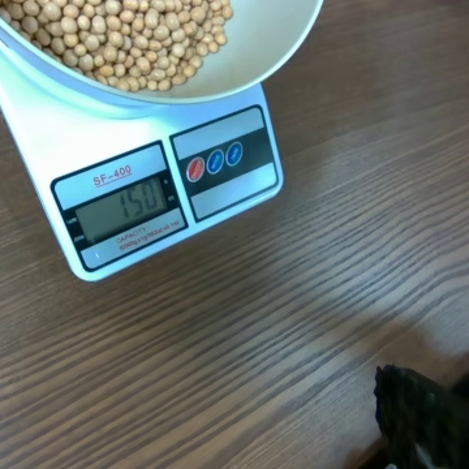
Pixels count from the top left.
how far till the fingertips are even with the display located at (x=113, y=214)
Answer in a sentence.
Moving straight along its axis, the tool tip reaches the level of the display located at (x=113, y=214) after 14.9 centimeters.
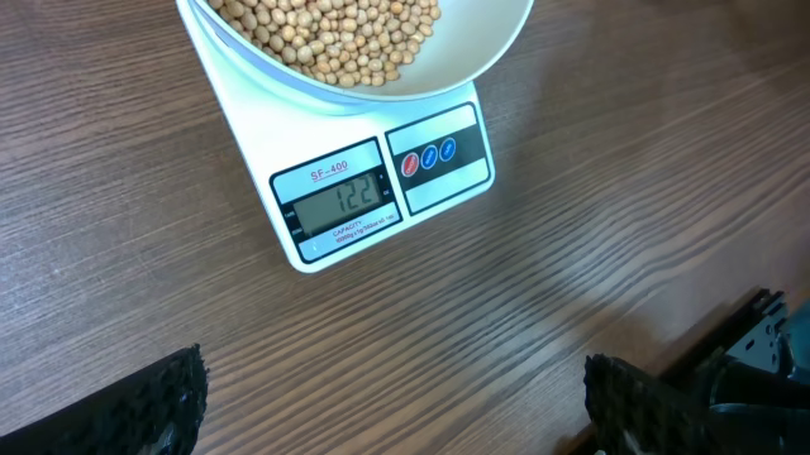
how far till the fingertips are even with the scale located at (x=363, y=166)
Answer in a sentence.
Moving straight along its axis, the tool tip reaches the level of the scale located at (x=363, y=166) after 16.5 centimeters.
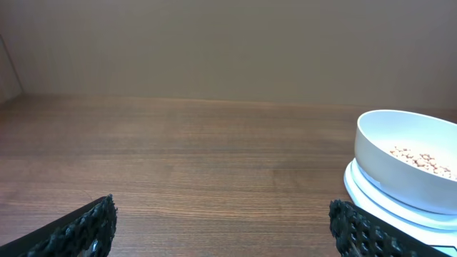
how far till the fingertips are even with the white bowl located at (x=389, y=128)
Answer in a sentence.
Moving straight along its axis, the tool tip reaches the level of the white bowl located at (x=389, y=128) after 25.5 centimeters.
